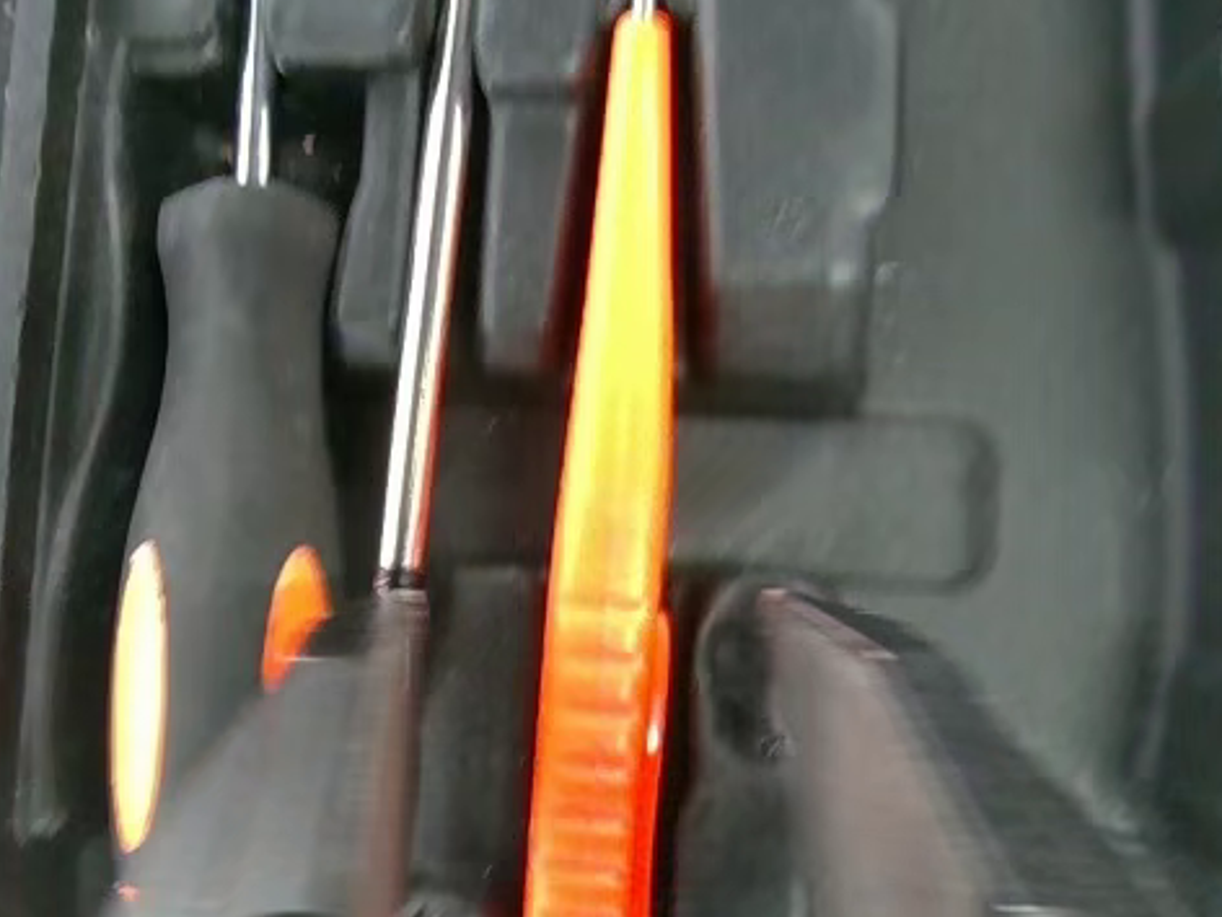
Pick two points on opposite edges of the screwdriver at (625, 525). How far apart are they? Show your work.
Actual size ~ 1.0 cm
Edges: (557, 520), (666, 528)
Size in the image = sqrt((666 - 557)**2 + (528 - 520)**2) = 109 px
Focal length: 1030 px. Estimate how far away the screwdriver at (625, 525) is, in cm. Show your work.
Depth = focal length * actual size / size in the image = 1030 * 1.0 / 109 = 9.4 cm
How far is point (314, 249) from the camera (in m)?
0.106
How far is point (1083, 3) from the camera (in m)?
0.111
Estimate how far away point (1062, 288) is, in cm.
11.0
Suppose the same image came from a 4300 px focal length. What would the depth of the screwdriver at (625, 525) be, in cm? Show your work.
Depth = focal length * actual size / size in the image = 4300 * 1.0 / 109 = 39.4 cm
